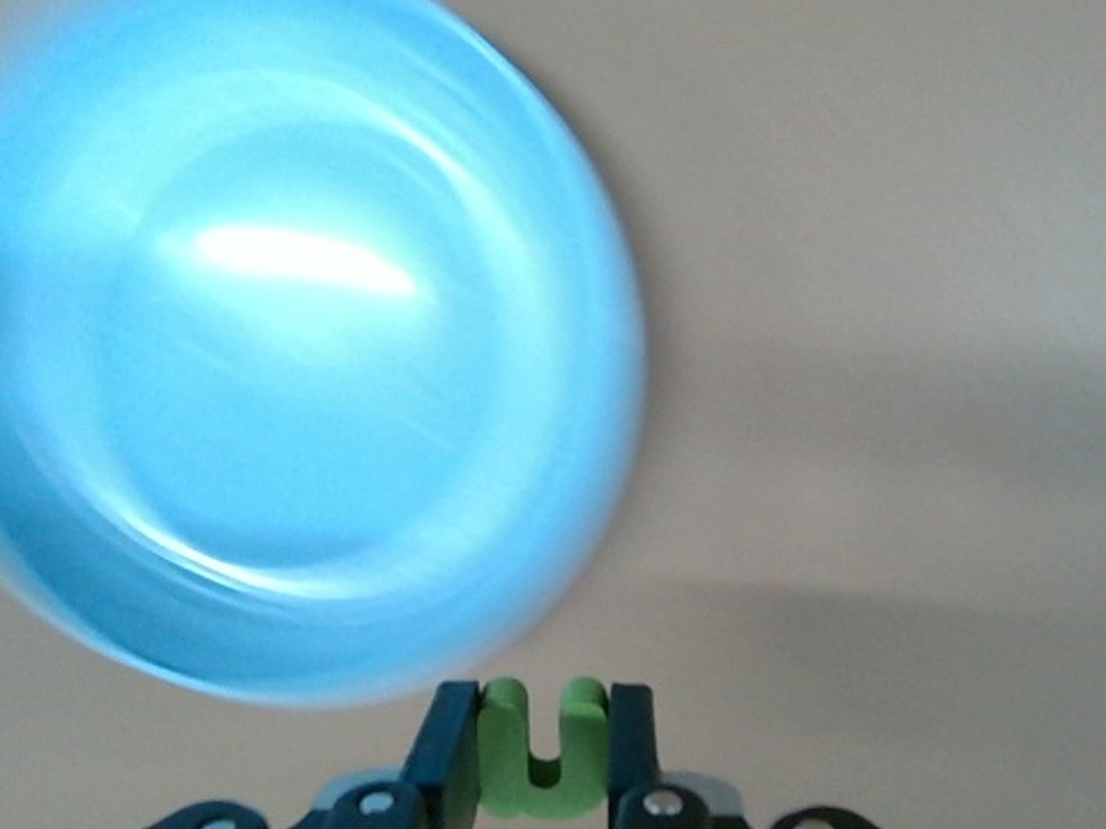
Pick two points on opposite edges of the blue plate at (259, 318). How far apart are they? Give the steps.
Actual size ≈ 20.4 cm
Opposite edges: (2, 575), (510, 67)
Apparent size = √((510 − 2)² + (575 − 67)²) = 718 px
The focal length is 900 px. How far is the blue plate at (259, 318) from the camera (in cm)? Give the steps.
Depth = focal length × actual size ÷ apparent size = 900 × 20.4 ÷ 718 = 25.6 cm
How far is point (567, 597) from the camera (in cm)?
26.6
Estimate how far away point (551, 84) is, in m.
0.248
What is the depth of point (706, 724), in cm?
26.9
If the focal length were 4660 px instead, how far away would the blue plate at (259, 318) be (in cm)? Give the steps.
Depth = focal length × actual size ÷ apparent size = 4660 × 20.4 ÷ 718 = 132.4 cm
